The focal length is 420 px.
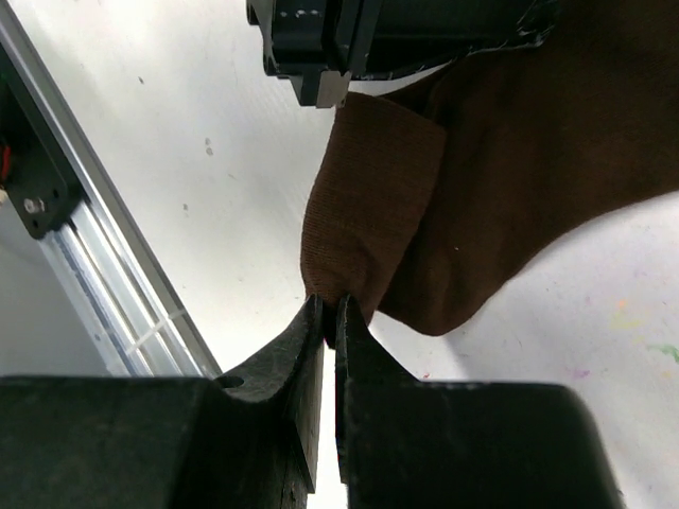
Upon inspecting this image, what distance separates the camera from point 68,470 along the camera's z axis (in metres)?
0.030

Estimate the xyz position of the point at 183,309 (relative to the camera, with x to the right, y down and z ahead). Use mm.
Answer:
(-106, 36, 267)

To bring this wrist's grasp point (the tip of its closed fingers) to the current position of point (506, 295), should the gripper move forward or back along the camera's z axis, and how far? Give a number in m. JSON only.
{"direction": "forward", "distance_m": 0.022}

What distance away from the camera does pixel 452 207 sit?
168 millimetres

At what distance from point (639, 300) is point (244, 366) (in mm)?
142

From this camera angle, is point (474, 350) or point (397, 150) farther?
point (474, 350)

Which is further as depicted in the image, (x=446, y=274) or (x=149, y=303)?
(x=149, y=303)

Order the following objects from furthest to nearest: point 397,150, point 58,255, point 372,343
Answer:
point 58,255, point 397,150, point 372,343

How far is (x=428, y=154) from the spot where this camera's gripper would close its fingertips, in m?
0.064

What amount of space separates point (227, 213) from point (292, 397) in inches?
7.31

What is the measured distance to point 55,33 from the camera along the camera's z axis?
266 mm

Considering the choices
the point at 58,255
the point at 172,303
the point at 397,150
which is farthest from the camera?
the point at 58,255

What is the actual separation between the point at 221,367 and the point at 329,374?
0.203m

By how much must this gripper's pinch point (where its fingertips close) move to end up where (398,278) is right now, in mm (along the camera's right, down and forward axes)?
(27, -7, 32)

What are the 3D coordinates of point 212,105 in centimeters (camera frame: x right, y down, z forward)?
(-7.2, -7.8, 22.0)

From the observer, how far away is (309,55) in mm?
87

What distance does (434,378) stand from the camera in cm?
19.4

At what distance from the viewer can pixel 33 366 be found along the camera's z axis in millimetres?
364

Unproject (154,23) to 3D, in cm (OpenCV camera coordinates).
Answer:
(-10.6, -12.5, 22.6)

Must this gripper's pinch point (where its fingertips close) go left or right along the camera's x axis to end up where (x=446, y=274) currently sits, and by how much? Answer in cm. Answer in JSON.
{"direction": "right", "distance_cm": 4.6}

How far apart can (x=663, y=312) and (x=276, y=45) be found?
0.155 meters

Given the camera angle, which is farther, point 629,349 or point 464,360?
point 464,360

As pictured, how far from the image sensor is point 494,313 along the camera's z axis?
0.572ft

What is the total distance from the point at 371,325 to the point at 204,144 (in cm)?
13.3

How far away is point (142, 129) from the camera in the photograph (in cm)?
24.8

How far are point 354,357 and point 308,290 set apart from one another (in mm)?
63

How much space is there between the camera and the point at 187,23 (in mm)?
216
